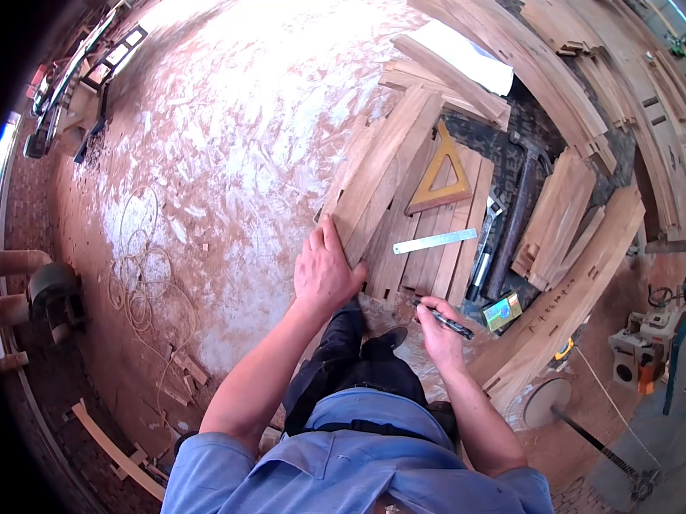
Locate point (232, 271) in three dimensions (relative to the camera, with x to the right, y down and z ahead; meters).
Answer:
(-0.590, 0.072, 1.317)

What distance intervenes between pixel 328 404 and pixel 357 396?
49mm

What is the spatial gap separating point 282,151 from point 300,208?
0.33 metres

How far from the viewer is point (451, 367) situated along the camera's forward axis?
0.36 metres

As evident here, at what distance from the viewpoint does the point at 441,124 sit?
474 millimetres

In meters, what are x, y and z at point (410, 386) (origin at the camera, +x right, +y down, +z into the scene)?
(0.141, 0.287, 0.518)

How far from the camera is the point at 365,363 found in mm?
601

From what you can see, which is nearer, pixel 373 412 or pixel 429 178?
pixel 373 412

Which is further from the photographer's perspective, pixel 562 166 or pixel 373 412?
pixel 562 166

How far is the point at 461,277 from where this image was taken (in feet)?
1.57

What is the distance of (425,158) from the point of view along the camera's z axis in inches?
19.03

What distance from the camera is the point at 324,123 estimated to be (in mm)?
1256

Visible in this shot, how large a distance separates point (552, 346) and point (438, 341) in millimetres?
307

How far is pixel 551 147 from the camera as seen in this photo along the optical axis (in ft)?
1.63

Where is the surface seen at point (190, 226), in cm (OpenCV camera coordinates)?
(-89.3, -17.4, 133.5)

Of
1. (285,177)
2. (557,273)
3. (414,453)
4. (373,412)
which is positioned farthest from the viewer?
(285,177)

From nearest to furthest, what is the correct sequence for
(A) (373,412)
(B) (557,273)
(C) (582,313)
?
(A) (373,412) → (C) (582,313) → (B) (557,273)

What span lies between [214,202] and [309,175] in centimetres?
55.9

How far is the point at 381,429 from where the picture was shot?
0.30 m

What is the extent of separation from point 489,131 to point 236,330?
56.32 inches

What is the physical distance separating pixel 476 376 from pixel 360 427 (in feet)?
1.02

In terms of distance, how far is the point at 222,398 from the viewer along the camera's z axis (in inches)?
10.50

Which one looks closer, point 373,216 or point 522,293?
point 373,216
